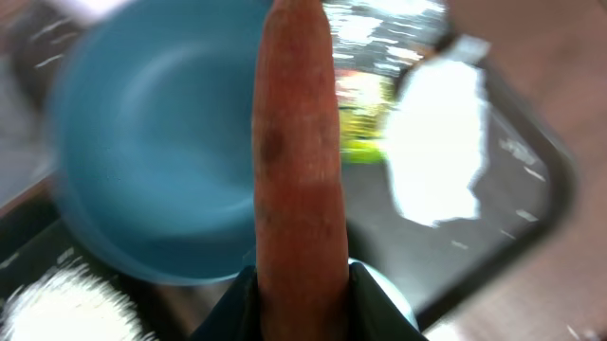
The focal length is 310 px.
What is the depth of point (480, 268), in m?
0.238
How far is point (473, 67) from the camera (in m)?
0.237
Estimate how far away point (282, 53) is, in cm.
7.6
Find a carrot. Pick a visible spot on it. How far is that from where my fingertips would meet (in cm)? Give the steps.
Where the fingertips would meet: pixel (302, 280), depth ≈ 9.5 cm
Carrot: pixel (300, 219), depth ≈ 7.4 cm
Ahead = object depth - fingertip depth = 7.4 - 9.5 = -2.1 cm
Right of the fingertips ≈ 0.0 cm
Down from the fingertips ≈ -2.2 cm
Total distance = sqrt(ahead^2 + right^2 + down^2) = sqrt((-2.1)^2 + 0.0^2 + (-2.2)^2) = 3.0 cm
